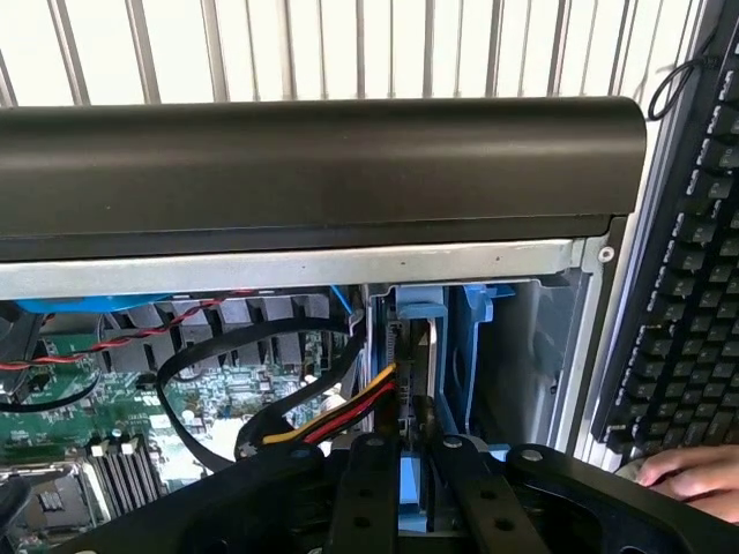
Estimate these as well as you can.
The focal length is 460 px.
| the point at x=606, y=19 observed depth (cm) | 26.7 |
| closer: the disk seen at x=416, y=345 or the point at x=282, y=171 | point at x=282, y=171 |
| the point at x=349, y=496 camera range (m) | 0.083 |
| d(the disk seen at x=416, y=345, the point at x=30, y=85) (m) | 0.266 |
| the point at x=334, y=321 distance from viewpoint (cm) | 21.2 |
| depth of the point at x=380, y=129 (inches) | 4.7 |
